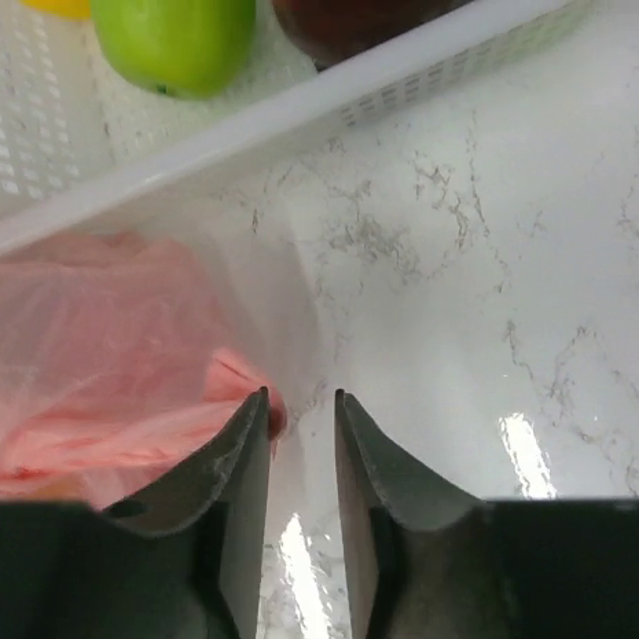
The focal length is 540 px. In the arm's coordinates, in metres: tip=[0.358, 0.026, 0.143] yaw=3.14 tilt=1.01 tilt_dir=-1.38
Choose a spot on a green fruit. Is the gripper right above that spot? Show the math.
Green fruit: pixel (171, 47)
Going straight down, the gripper lands at: (380, 399)
Error right in the picture ~ -0.079 m
Error up in the picture ~ 0.161 m
Picture right, in the arm's axes = (cos(yaw), sin(yaw)) = (cos(3.14), sin(3.14)) = (-1.000, 0.002)
Picture up, in the arm's axes = (-sin(yaw), cos(yaw)) = (-0.002, -1.000)
Move = error right * picture right + error up * picture up = -0.079 * (-1.000, 0.002) + 0.161 * (-0.002, -1.000) = (0.079, -0.161) m
Target = tip + move = (0.358, 0.026) + (0.079, -0.161) = (0.437, -0.135) m
Distance to move = sqrt(0.079**2 + (-0.161)**2) = 0.179 m
Lined up (within 0.02 m)? 0.179 >= 0.02, so no
